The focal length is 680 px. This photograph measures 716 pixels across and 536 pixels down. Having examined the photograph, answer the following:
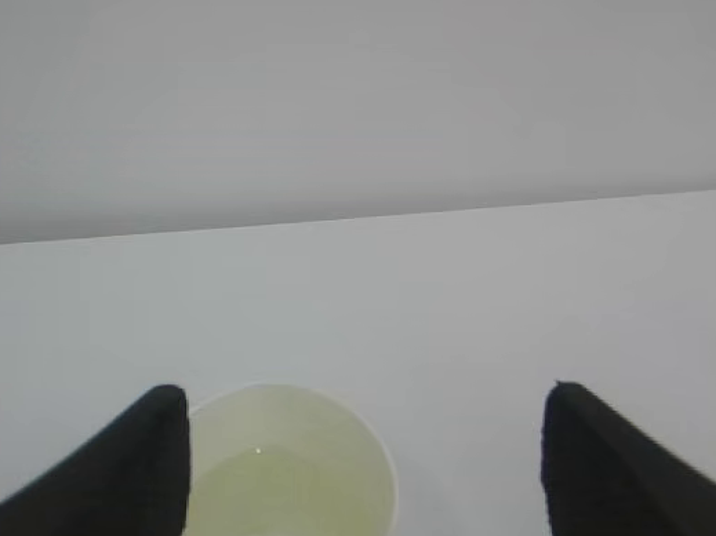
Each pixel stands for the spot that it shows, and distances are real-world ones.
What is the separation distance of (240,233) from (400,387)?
0.554 feet

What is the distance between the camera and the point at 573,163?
21.81 inches

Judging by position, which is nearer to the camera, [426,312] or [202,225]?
[426,312]

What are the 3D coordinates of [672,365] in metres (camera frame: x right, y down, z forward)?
(0.177, 0.055, 0.386)

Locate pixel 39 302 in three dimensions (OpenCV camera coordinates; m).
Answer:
(-0.172, 0.019, 0.369)

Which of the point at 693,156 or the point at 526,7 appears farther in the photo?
the point at 693,156

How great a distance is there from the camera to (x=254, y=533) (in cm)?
26.7

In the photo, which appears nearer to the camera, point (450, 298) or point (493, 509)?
point (493, 509)

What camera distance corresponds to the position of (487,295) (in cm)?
42.4

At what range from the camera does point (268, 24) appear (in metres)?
0.407

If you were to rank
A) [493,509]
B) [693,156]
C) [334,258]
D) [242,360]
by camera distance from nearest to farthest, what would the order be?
1. [493,509]
2. [242,360]
3. [334,258]
4. [693,156]

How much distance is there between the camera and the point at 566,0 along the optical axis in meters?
0.459

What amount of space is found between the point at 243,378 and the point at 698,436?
0.746 feet

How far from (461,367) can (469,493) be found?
82 millimetres

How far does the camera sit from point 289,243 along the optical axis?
44.9 centimetres

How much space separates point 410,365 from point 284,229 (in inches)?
5.98

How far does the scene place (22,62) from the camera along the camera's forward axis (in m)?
0.380

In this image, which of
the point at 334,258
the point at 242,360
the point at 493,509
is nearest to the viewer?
the point at 493,509

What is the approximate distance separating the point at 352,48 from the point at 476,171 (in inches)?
5.92

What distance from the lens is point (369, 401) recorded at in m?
0.334

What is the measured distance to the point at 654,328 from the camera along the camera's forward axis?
1.360 ft

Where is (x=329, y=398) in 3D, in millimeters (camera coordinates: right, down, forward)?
(-10, 43, 226)

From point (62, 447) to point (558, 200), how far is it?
1.409ft
